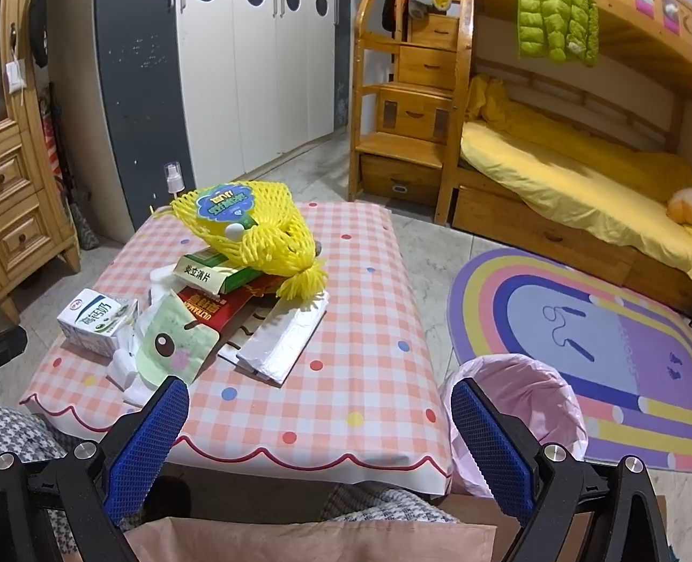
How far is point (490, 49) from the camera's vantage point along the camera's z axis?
1913 millimetres

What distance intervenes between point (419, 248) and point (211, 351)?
1.084 meters

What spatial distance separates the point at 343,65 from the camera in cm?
231.0

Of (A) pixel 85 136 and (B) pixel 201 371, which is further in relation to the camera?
(A) pixel 85 136

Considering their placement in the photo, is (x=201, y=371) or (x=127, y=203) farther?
(x=127, y=203)

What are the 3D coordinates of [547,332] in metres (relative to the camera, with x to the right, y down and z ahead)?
(0.677, 0.165, 0.950)

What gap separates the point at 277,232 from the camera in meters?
0.306

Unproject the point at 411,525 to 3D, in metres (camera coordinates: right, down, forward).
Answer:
(0.042, 0.142, 0.152)

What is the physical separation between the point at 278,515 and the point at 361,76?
1540 mm

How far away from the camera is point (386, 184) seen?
1.589 metres

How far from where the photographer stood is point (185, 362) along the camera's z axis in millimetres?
287

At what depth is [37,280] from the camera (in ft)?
3.315

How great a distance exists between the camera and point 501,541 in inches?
10.37

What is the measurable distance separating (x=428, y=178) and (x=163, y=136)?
1188 millimetres

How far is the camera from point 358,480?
24.4 cm

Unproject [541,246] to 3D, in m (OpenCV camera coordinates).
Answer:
(0.876, -0.159, 1.286)

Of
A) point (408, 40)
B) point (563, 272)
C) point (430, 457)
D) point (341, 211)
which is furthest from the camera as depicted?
point (408, 40)

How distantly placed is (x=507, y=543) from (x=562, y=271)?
1282 mm

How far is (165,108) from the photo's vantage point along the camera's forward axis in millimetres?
1058

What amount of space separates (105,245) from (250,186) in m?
1.354

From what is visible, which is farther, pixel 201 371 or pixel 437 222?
pixel 437 222

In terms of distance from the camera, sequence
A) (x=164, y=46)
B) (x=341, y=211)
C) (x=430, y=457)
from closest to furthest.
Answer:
1. (x=430, y=457)
2. (x=341, y=211)
3. (x=164, y=46)

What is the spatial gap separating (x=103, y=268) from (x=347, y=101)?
2349 mm
